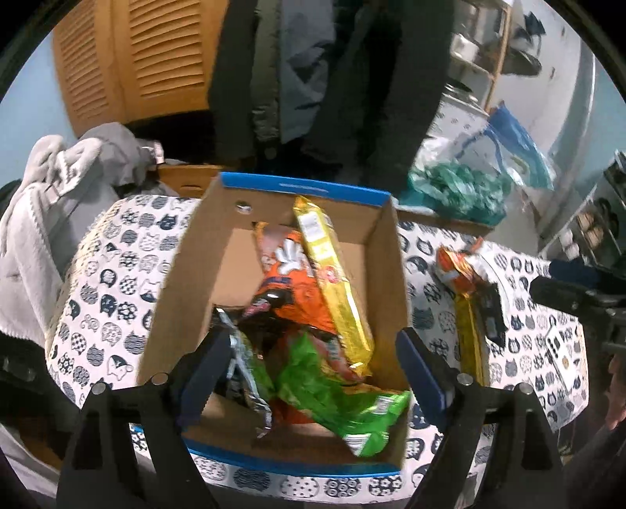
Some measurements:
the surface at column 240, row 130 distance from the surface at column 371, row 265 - 45.1 centimeters
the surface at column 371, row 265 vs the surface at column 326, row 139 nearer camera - The surface at column 371, row 265
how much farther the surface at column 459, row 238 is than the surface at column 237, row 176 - 11.4 centimeters
